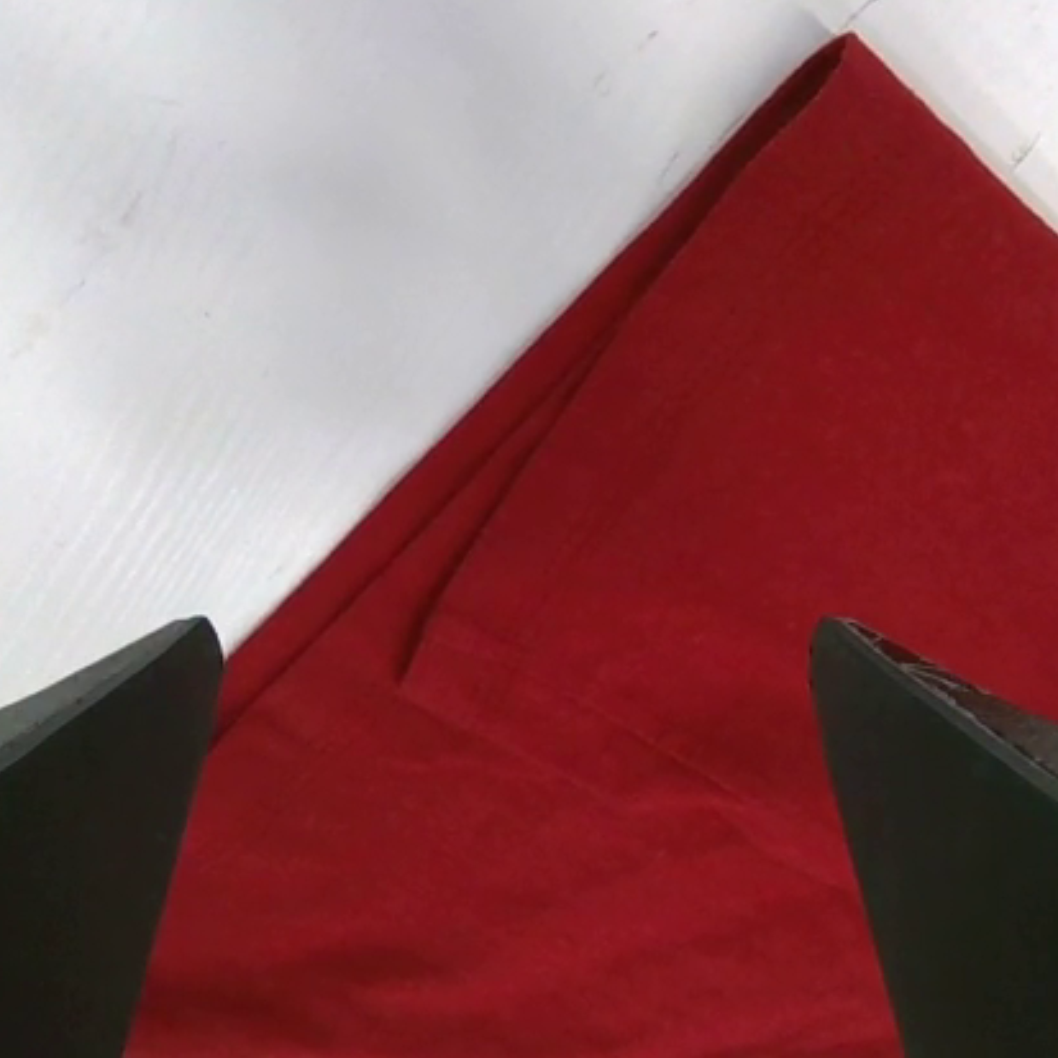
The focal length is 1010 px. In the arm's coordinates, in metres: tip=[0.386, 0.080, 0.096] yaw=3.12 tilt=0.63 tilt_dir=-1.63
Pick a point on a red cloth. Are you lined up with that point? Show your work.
Red cloth: pixel (511, 869)
Where the gripper would land if lowered straight down: (506, 509)
Error right in the image ≈ 0.000 m
Error up in the image ≈ -0.095 m
Image right, in the arm's axes = (cos(yaw), sin(yaw)) = (cos(3.12), sin(3.12)) = (-1.000, 0.022)
Image up, in the arm's axes = (-sin(yaw), cos(yaw)) = (-0.022, -1.000)
Move = error right × image right + error up × image up = 0.000 × (-1.000, 0.022) + (-0.095) × (-0.022, -1.000) = (0.002, 0.095) m
Goal = tip + move = (0.386, 0.080) + (0.002, 0.095) = (0.388, 0.175) m
Length of the move = √(0.002² + 0.095²) = 0.095 m
Lined up (within 0.02 m)? 0.095 ≥ 0.02, so no
